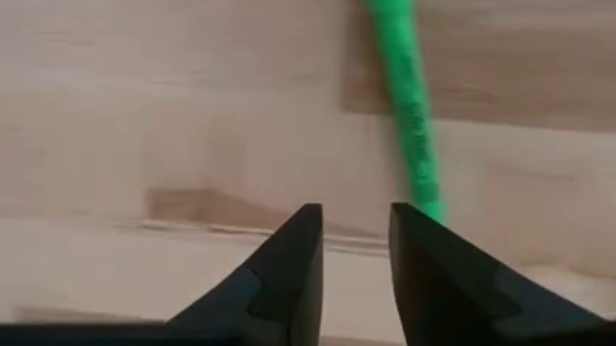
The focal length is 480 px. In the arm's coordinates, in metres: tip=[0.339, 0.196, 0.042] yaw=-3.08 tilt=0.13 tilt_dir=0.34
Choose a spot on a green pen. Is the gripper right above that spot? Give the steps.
Green pen: pixel (400, 67)
Where the gripper would land: (367, 141)
Offset right in the image ~ 0.008 m
Offset up in the image ~ 0.026 m
Image right, in the arm's axes = (cos(yaw), sin(yaw)) = (cos(-3.08), sin(-3.08)) = (-0.998, -0.062)
Image up, in the arm's axes = (-sin(yaw), cos(yaw)) = (0.062, -0.998)
Move = offset right * image right + offset up * image up = 0.008 * (-0.998, -0.062) + 0.026 * (0.062, -0.998) = (-0.006, -0.026) m
New position = tip + move = (0.339, 0.196) + (-0.006, -0.026) = (0.333, 0.170) m
Length of the move = sqrt((-0.006)**2 + (-0.026)**2) = 0.027 m
Lined up (within 0.02 m)? 0.027 >= 0.02, so no
